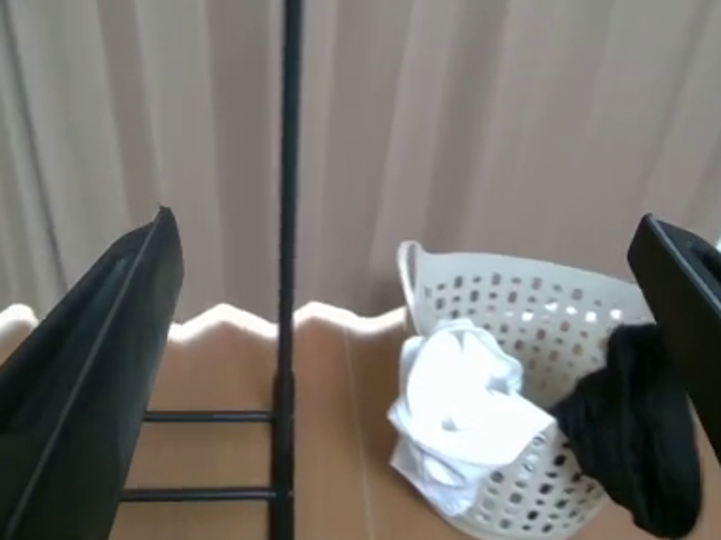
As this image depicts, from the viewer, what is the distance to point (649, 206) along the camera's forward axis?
4.249 ft

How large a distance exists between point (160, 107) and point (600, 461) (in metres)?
0.87

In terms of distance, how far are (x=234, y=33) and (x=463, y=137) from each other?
449 mm

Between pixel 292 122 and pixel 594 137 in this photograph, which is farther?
pixel 594 137

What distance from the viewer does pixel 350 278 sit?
134.0 cm

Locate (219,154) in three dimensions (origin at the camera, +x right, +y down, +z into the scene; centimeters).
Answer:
(-26.7, -21.7, 117.9)

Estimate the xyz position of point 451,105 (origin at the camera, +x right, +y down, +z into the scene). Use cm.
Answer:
(16.8, -30.3, 114.6)

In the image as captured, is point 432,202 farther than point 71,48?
Yes

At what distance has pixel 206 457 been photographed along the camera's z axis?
1060mm

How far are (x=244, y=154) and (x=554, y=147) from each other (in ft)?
1.94

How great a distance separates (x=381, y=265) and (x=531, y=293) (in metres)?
0.34

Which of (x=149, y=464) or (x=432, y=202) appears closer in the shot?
(x=149, y=464)

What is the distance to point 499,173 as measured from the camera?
3.978 ft

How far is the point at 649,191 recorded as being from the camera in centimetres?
127.9

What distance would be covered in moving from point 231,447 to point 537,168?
0.78m

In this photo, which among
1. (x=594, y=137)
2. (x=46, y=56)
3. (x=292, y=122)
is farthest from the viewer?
(x=594, y=137)

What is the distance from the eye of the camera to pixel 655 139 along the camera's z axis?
3.976 feet

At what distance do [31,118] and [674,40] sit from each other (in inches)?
44.10

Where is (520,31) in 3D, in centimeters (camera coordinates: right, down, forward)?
(27.2, -40.7, 105.7)

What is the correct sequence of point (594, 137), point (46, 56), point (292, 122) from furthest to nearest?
point (594, 137), point (46, 56), point (292, 122)

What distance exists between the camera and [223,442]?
109.0 cm

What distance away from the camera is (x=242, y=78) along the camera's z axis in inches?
42.62

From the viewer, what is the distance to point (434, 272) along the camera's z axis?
102.7 cm
